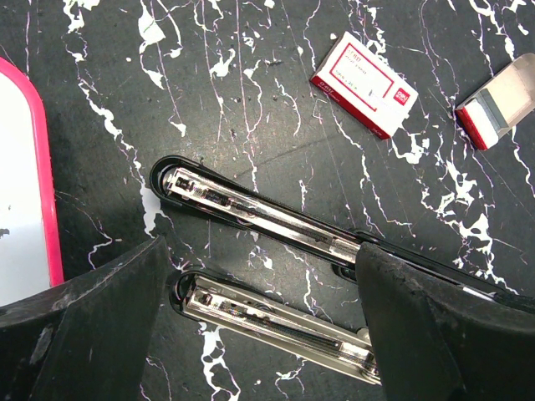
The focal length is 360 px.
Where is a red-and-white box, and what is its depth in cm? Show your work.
Location: (353, 77)
Endpoints: (327, 55), (404, 118)
Size in pixels = √((404 − 327)² + (118 − 55)²) = 99 px
True size ≈ 6.9 cm
Distance = focal length × true size ÷ size in pixels = 360 × 6.9 ÷ 99 = 25.1 cm
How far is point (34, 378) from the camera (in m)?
0.066
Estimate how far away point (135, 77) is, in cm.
22.0
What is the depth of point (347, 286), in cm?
25.8
